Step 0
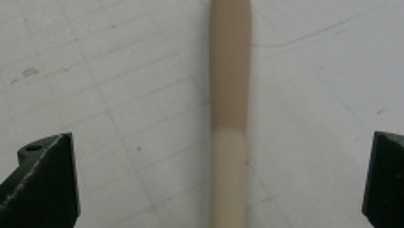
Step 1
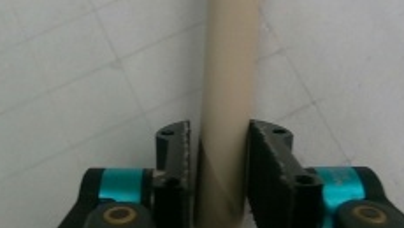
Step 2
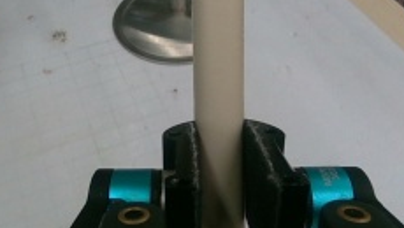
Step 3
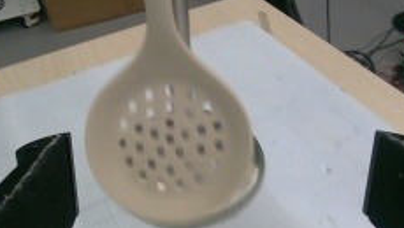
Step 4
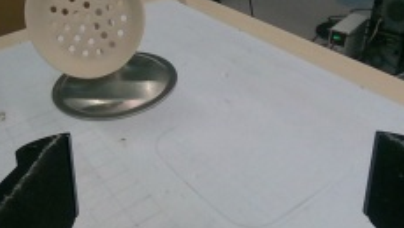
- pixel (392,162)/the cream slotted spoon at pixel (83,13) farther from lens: The cream slotted spoon at pixel (83,13)
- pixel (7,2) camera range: 176.8 cm
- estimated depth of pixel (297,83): 43.8 cm
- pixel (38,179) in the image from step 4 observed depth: 7.9 cm
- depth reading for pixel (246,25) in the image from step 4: 57.1 cm
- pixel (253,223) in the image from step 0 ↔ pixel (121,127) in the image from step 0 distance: 7.8 cm
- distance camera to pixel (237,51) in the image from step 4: 50.4 cm
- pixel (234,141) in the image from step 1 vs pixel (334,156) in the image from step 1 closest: Pixel (234,141) in the image from step 1
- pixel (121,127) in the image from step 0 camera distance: 18.7 cm
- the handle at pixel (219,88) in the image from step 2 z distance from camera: 9.8 cm
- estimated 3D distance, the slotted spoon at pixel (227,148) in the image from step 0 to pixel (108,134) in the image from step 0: 5.9 cm
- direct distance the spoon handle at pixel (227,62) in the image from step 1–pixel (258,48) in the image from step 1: 2.8 cm
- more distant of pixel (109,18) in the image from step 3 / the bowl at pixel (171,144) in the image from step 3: Pixel (109,18) in the image from step 3
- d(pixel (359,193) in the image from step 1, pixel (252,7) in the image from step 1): 5.5 cm
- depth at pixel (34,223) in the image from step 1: 10.5 cm
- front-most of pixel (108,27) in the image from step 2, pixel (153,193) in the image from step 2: Pixel (153,193) in the image from step 2
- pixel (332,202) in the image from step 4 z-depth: 29.6 cm
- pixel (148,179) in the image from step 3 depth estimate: 24.1 cm
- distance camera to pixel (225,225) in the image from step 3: 31.7 cm
